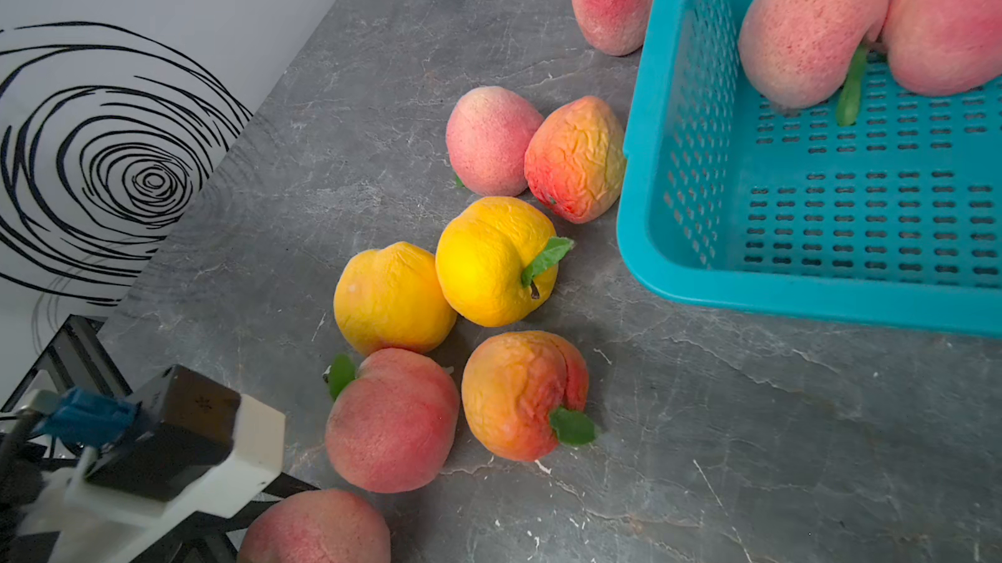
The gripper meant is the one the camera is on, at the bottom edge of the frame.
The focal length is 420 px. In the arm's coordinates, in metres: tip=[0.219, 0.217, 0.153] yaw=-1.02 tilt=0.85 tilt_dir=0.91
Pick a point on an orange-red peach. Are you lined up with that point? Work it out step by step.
Orange-red peach: at (322, 530)
Where the gripper would land if lowered vertically: (665, 492)
Error right in the image ~ -0.164 m
Error up in the image ~ -0.018 m
Image right, in the arm's axes = (cos(yaw), sin(yaw)) = (cos(-1.02), sin(-1.02)) = (0.523, -0.852)
Image up, in the arm's axes = (-sin(yaw), cos(yaw)) = (0.852, 0.523)
Move = error right * image right + error up * image up = -0.164 * (0.523, -0.852) + (-0.018) * (0.852, 0.523) = (-0.101, 0.130) m
Goal = tip + move = (0.219, 0.217) + (-0.101, 0.130) = (0.118, 0.347) m
Distance to move = sqrt((-0.101)**2 + 0.130**2) = 0.165 m
Lined up (within 0.02 m)? 0.165 >= 0.02, so no
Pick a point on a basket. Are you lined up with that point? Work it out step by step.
Basket: at (979, 211)
Where the gripper would land if lowered vertically: (665, 492)
Error right in the image ~ 0.170 m
Error up in the image ~ 0.134 m
Image right, in the arm's axes = (cos(yaw), sin(yaw)) = (cos(-1.02), sin(-1.02)) = (0.523, -0.852)
Image up, in the arm's axes = (-sin(yaw), cos(yaw)) = (0.852, 0.523)
Move = error right * image right + error up * image up = 0.170 * (0.523, -0.852) + 0.134 * (0.852, 0.523) = (0.203, -0.075) m
Goal = tip + move = (0.219, 0.217) + (0.203, -0.075) = (0.422, 0.142) m
Distance to move = sqrt(0.203**2 + (-0.075)**2) = 0.216 m
Lined up (within 0.02 m)? 0.216 >= 0.02, so no
